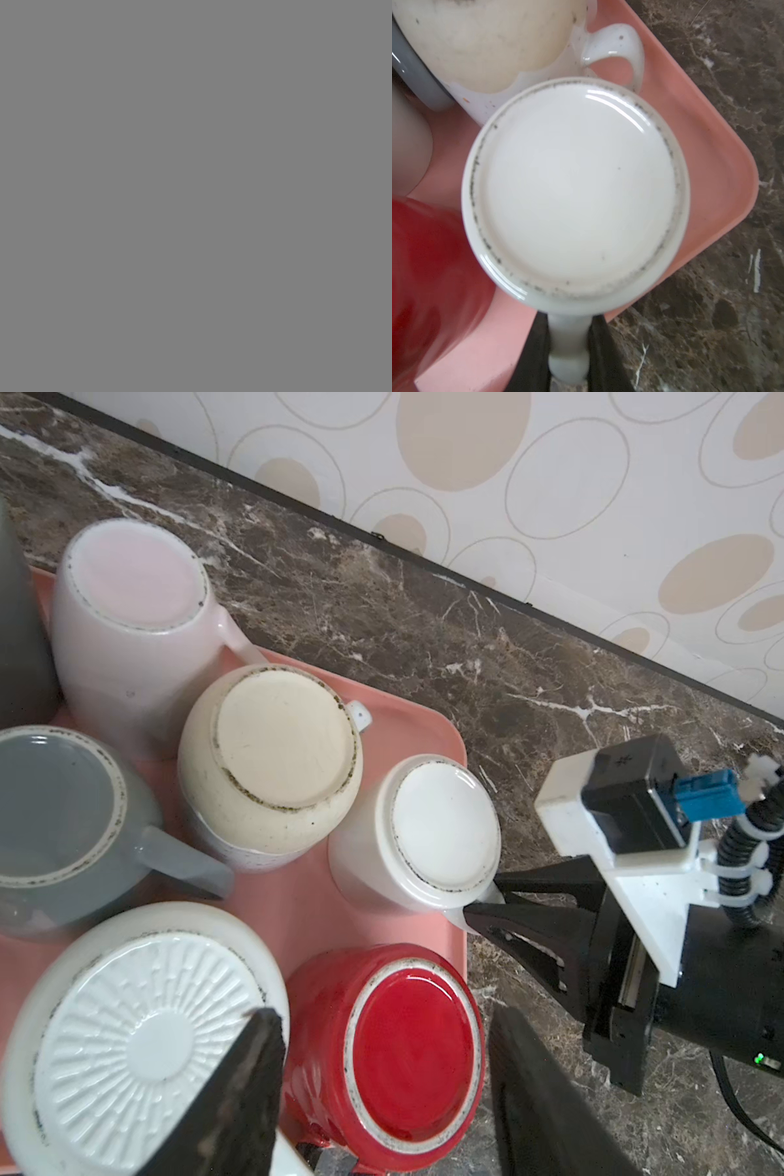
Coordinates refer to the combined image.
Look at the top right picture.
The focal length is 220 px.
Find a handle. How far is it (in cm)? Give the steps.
Pixel: (568, 353)
Edge pixels: (551, 347), (587, 350)
Apparent size = √((587 - 551)² + (350 - 347)²) = 36 px
Physical size ≈ 1.2 cm
Depth = focal length × physical size / apparent size = 220 × 1.2 / 36 = 7.3 cm
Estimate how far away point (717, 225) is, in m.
0.14
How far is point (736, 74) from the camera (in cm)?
16.9
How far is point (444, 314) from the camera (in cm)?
9.1
